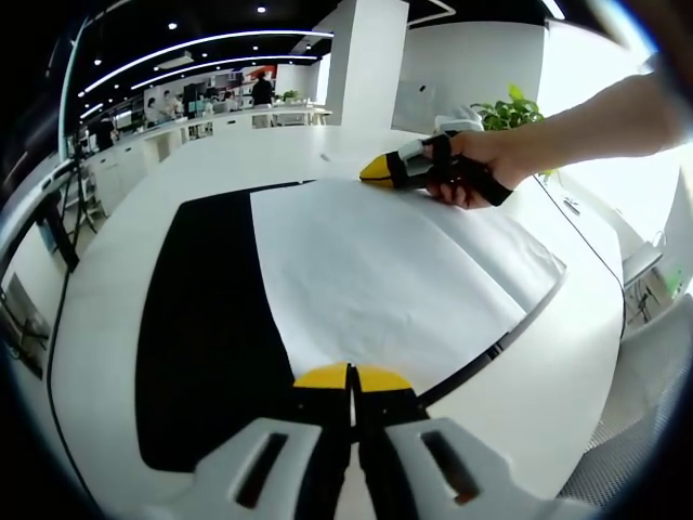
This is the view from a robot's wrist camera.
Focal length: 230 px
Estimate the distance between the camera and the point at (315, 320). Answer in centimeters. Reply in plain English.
Somewhere near 14 centimetres.
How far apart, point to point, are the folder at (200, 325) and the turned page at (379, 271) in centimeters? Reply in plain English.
~14 centimetres
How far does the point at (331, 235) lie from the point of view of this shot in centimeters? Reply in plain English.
The point at (331, 235) sits about 22 centimetres away.
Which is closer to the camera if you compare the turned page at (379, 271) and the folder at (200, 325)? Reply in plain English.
The folder is closer.
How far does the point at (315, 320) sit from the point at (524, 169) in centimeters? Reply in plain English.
Best guess: 26 centimetres.
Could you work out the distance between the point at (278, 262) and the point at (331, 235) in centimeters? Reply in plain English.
About 6 centimetres.
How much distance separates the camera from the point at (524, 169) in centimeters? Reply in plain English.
18 centimetres.
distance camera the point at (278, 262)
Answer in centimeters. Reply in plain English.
18 centimetres.
